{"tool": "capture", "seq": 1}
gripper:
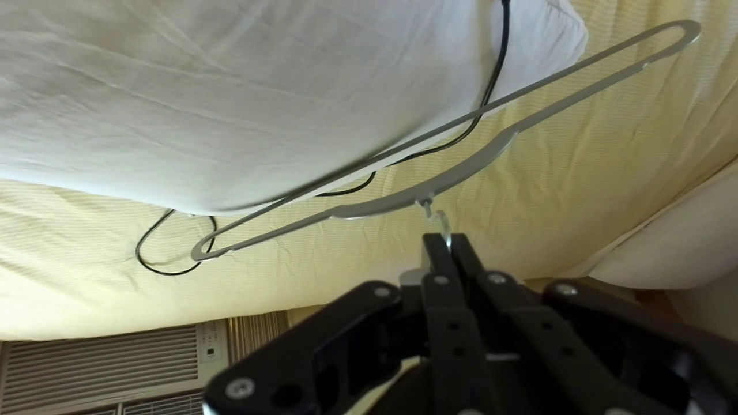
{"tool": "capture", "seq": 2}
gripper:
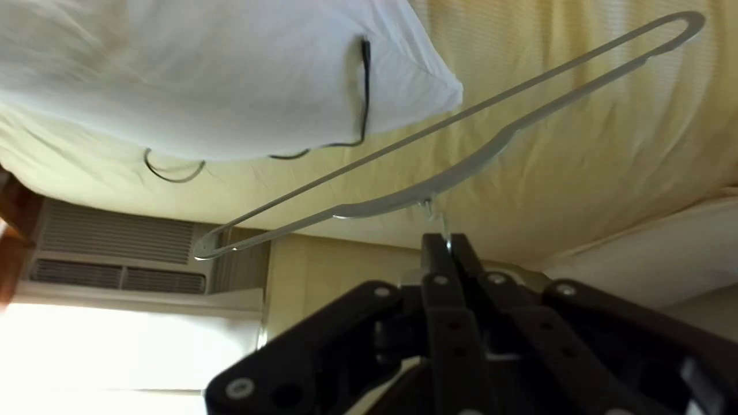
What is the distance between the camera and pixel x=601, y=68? approx. 62.0cm
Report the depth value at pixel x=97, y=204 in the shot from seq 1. approx. 57.1cm
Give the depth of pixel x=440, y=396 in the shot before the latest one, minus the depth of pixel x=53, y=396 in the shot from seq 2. -106.1cm
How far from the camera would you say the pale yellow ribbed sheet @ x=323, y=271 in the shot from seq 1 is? approx. 94.9cm
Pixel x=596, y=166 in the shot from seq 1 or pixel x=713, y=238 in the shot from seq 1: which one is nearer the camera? pixel x=596, y=166 in the shot from seq 1
